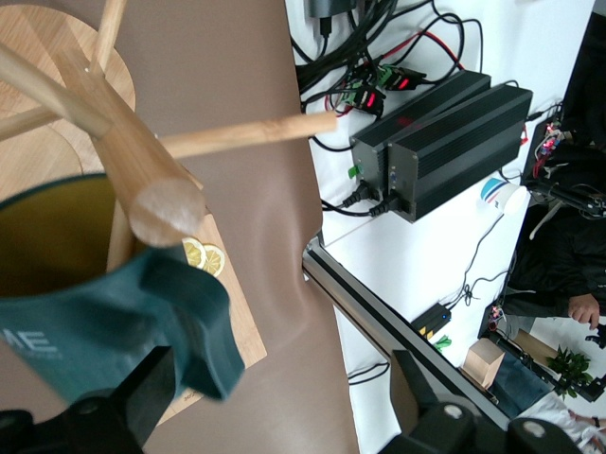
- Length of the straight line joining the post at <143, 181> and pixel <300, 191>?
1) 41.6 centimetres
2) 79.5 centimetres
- 1)
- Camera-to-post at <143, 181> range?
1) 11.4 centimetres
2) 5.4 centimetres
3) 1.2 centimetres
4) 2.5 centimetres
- 1)
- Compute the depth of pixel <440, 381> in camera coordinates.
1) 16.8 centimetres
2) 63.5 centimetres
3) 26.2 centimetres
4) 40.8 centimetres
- 4)
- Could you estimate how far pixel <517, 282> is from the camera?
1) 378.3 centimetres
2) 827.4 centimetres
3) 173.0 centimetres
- 3)
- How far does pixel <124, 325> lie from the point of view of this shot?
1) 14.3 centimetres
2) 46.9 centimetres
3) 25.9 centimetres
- 1)
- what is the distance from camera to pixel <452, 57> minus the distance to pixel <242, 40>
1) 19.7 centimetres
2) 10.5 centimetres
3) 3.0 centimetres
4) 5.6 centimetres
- 1)
